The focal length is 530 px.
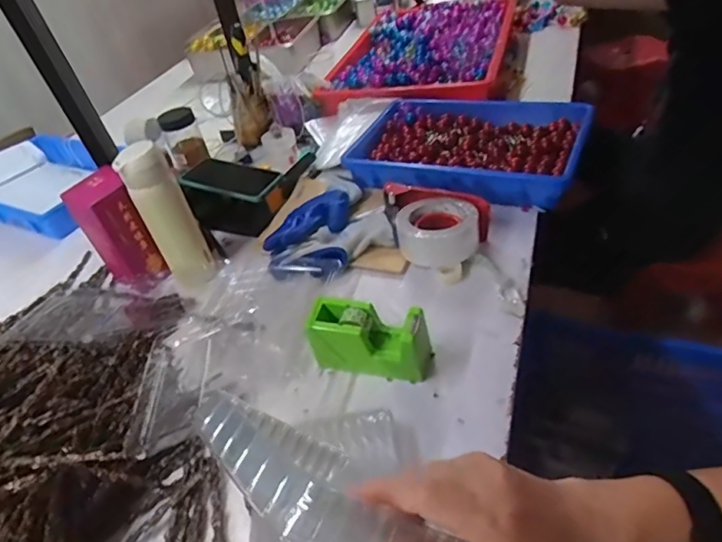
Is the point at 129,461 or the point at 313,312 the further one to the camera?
the point at 313,312

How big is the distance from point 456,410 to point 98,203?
52.4 cm

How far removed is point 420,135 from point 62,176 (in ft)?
2.419

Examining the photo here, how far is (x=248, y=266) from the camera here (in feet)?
2.545

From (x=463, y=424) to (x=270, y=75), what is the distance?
2.664 feet

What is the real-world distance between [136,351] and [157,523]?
243 millimetres

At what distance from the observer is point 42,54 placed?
0.665 metres

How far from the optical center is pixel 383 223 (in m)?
0.767

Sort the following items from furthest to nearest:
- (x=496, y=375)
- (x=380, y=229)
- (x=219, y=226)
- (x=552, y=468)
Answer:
(x=552, y=468), (x=219, y=226), (x=380, y=229), (x=496, y=375)

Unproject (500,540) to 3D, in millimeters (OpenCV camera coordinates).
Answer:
(75, 145, 285)

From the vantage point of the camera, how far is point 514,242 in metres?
0.744

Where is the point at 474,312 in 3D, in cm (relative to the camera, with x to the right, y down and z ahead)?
(14.1, 5.2, 65.6)

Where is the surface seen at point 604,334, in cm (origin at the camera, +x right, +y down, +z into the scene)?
(51.0, 13.2, 110.8)

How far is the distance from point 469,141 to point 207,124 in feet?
2.028

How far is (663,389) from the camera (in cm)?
110.2

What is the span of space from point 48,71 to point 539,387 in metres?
1.159

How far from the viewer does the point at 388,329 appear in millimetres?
610

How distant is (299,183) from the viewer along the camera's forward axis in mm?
936

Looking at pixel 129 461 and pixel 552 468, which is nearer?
pixel 129 461

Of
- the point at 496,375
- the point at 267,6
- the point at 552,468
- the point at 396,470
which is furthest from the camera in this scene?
the point at 267,6

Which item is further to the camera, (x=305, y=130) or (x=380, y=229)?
(x=305, y=130)

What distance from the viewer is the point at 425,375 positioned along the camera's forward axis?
593 millimetres

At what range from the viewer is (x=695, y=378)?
1029 millimetres
